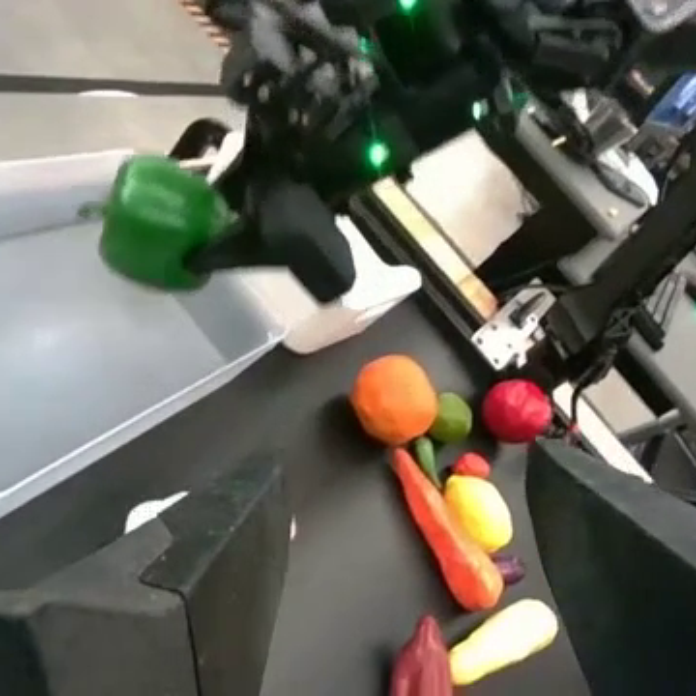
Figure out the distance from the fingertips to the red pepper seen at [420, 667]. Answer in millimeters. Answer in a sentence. The red pepper seen at [420, 667] lies roughly 354 mm from the fingertips.
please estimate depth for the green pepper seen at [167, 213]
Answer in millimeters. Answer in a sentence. In camera coordinates, the green pepper seen at [167, 213] has a depth of 370 mm.
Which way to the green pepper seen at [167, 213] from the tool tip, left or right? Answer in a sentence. Compared with the jaws, the green pepper seen at [167, 213] is off to the left.
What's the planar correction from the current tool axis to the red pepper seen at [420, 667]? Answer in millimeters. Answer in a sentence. The alignment correction needed for the red pepper seen at [420, 667] in the gripper's frame is 32 mm to the right and 277 mm down.
